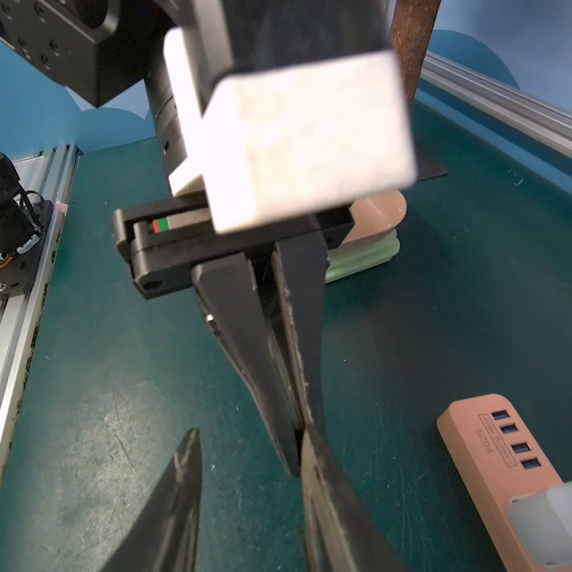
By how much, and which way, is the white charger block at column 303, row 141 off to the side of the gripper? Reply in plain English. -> About 0.9 cm right, I think.
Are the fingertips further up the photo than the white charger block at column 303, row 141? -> No.
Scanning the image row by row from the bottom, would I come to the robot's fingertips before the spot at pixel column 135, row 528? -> No.
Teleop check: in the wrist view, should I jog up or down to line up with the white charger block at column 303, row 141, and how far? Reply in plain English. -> Nudge it 8.2 cm up.
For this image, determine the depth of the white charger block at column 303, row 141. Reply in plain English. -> Somewhere near 5.1 cm.
